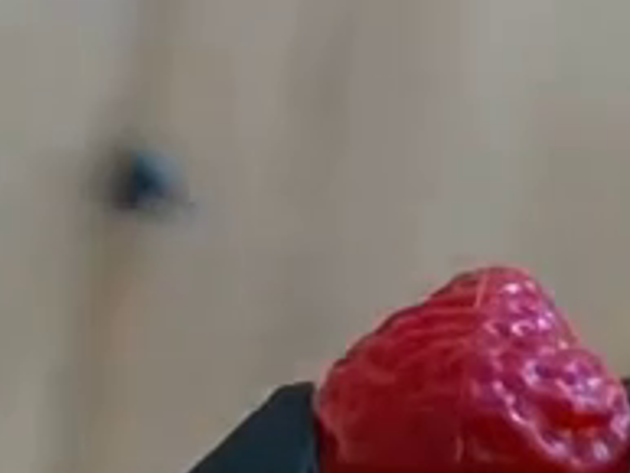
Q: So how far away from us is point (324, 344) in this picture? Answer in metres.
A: 0.25 m
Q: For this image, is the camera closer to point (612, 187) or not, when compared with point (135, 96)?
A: No
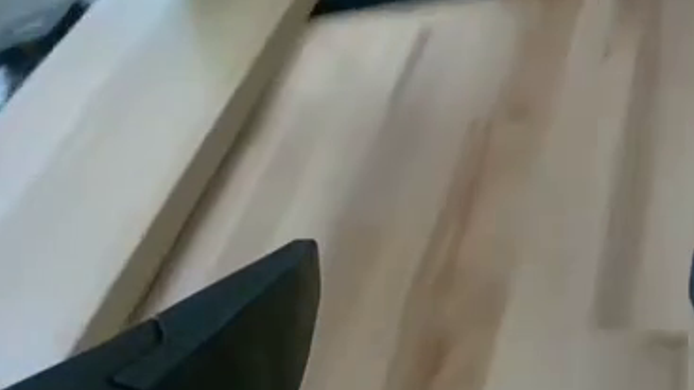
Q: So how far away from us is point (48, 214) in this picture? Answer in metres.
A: 0.28 m
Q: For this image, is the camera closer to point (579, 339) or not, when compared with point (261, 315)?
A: No
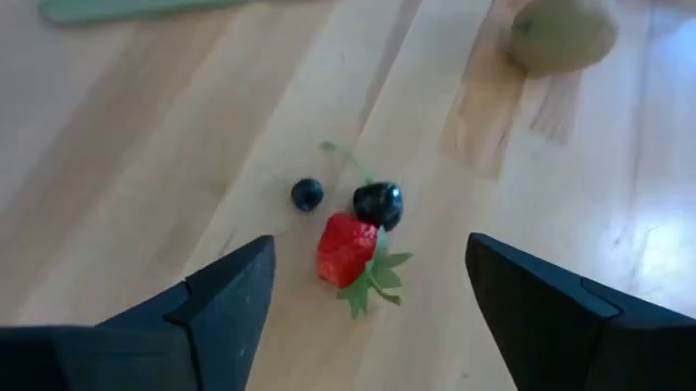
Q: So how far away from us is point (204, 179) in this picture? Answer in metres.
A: 0.16 m
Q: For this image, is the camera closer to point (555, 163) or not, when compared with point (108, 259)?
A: No
